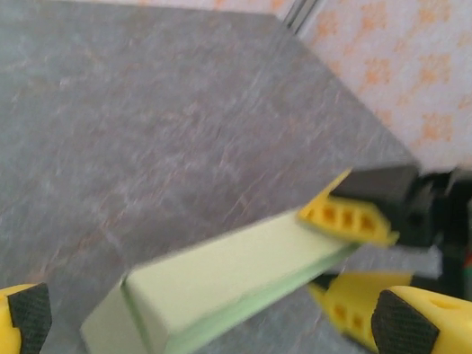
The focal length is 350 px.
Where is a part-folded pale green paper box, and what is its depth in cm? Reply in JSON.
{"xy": [181, 300], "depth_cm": 14.0}
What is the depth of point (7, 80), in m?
0.330
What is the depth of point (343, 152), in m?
0.484
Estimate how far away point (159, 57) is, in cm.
45.1
